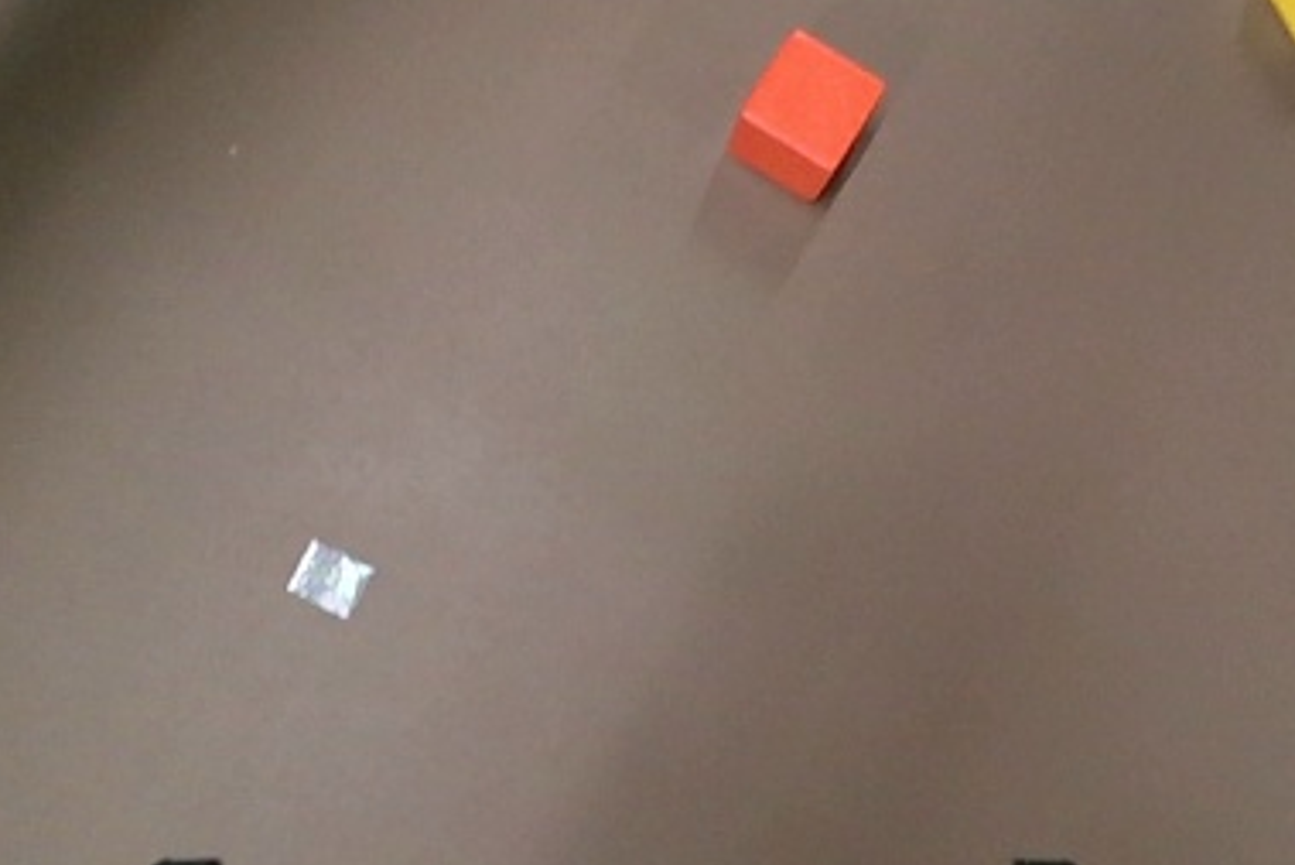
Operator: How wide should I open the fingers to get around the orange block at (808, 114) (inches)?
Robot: ~2.0 in
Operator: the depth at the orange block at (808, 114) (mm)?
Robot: ~586 mm
